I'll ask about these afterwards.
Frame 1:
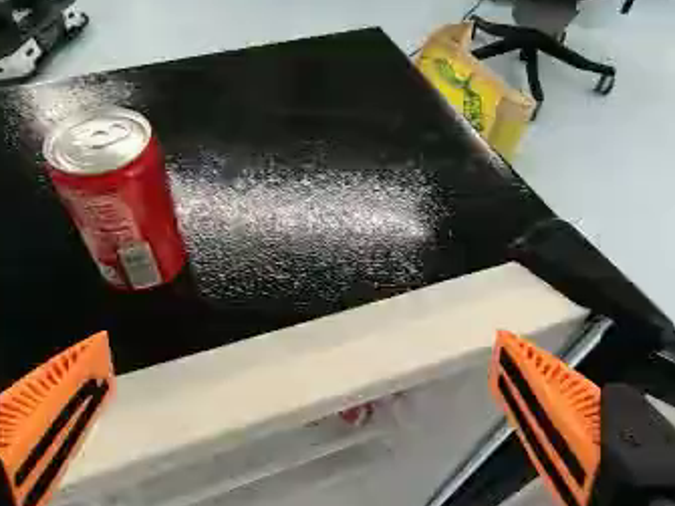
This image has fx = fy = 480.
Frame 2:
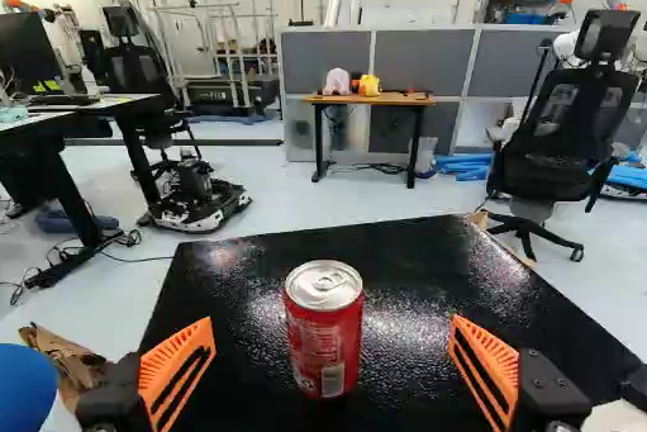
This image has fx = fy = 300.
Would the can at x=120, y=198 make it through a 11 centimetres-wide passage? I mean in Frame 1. yep
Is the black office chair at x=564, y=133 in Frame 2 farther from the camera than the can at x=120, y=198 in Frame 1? yep
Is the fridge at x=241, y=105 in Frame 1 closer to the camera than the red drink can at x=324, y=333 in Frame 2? nope
